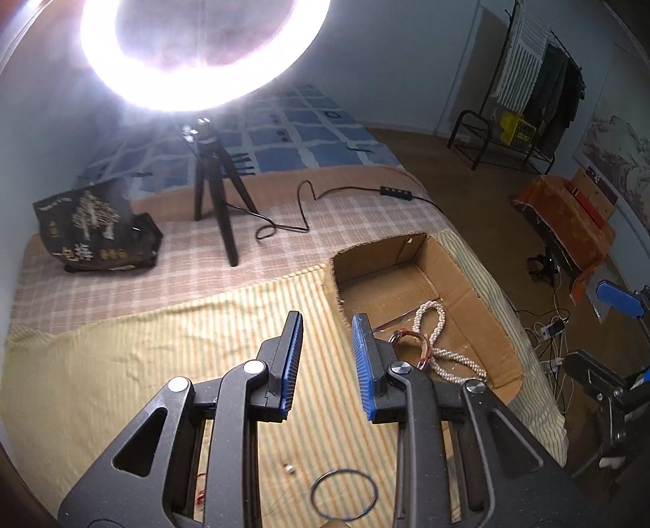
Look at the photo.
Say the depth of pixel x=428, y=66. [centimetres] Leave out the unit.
132.0

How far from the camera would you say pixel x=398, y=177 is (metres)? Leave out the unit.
0.565

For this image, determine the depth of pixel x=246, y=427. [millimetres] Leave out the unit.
53

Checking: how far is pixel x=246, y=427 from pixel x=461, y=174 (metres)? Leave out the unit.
1.751

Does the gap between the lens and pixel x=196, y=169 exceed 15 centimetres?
Yes

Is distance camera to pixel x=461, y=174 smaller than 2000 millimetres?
Yes

